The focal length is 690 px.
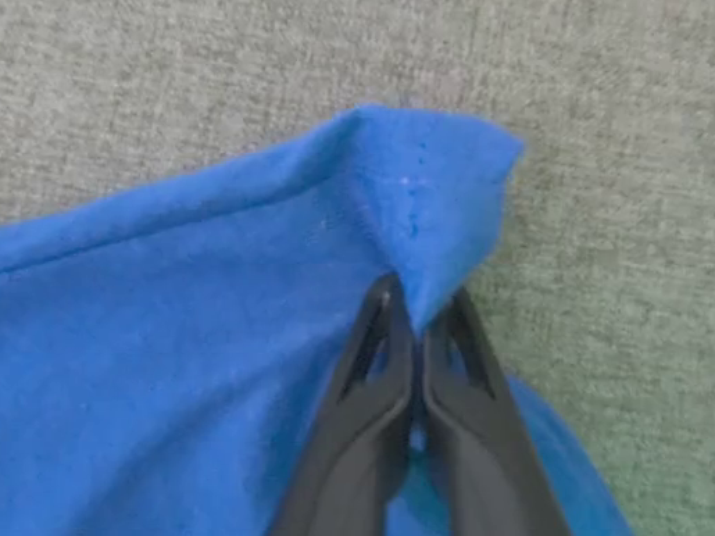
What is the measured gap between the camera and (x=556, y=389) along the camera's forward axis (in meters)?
0.111

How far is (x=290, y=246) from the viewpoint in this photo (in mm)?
111

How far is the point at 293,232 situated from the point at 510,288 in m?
0.037

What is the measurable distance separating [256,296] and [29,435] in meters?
0.041

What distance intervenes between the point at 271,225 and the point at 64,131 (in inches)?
1.57

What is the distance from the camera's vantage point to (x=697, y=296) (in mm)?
112

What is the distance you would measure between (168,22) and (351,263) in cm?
5.5

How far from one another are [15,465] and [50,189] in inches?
1.76

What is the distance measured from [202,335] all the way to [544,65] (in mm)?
75

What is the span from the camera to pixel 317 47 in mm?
120

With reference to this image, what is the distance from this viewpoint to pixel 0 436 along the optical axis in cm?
11.0

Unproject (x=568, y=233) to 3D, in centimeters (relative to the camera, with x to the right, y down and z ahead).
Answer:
(3.6, -0.6, 11.4)

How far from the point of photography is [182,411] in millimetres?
106

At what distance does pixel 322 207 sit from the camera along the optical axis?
0.363 feet

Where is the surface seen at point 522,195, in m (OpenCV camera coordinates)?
(0.028, -0.013, 0.115)

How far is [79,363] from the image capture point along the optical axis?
0.113m

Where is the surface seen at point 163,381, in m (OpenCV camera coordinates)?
(-0.030, 0.018, 0.109)

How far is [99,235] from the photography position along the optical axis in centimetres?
11.4
